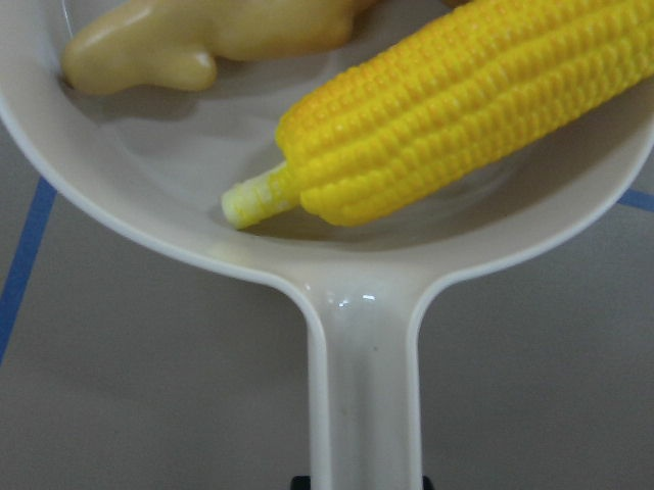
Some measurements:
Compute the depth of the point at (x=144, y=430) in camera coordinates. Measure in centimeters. About 23.5 cm.
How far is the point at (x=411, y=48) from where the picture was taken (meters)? About 0.146 m.
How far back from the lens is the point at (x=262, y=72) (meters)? About 0.191 m.
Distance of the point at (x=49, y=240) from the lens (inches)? About 9.6 in.
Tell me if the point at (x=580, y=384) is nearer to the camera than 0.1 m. No.
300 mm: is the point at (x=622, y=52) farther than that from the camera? No.
